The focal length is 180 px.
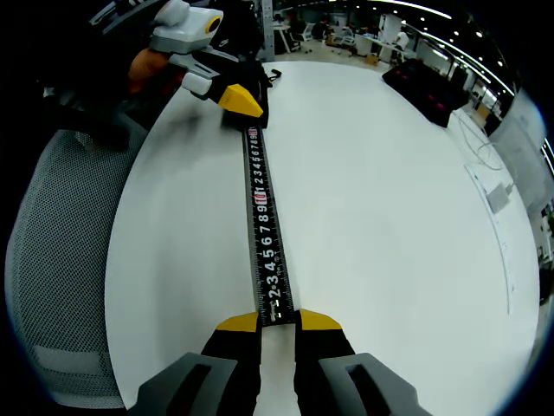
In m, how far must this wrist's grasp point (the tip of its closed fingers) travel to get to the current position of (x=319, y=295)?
0.028

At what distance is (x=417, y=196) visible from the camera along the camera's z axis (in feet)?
0.544

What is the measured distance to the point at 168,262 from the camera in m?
0.144

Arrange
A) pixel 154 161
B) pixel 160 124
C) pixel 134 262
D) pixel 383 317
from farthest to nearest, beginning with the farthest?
pixel 160 124 > pixel 154 161 > pixel 134 262 > pixel 383 317

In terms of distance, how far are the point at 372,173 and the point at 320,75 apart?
280 mm

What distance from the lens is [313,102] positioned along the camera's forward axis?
0.237 metres

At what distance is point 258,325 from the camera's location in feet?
0.289

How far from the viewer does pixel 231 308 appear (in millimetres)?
127

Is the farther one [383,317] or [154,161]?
[154,161]

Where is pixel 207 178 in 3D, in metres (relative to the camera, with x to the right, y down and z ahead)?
(-0.077, -0.044, 0.182)

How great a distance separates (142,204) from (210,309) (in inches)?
5.96

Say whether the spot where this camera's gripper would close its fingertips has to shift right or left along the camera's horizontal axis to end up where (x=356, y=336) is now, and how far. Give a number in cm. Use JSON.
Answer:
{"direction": "right", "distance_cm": 5.6}

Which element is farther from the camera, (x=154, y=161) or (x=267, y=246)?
(x=154, y=161)

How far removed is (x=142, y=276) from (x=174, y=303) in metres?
0.047

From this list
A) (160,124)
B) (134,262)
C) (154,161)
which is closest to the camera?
(134,262)

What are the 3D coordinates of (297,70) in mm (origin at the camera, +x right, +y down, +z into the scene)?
(41, -340, 313)

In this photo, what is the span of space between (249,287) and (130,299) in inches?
5.08

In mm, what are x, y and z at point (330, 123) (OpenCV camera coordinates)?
(68, -129, 213)

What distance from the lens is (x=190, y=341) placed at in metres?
0.114

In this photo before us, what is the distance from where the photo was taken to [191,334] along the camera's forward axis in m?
0.117

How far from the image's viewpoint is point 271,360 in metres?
0.109

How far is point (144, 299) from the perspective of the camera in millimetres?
127

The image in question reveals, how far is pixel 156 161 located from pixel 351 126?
279 mm

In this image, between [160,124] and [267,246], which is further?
[160,124]

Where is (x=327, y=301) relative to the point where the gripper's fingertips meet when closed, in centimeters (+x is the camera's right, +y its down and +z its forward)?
(3.3, 0.0, 0.2)

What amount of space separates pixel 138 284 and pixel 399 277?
0.244m

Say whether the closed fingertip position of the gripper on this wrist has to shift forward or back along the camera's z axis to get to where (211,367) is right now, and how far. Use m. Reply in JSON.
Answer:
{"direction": "back", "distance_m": 0.077}
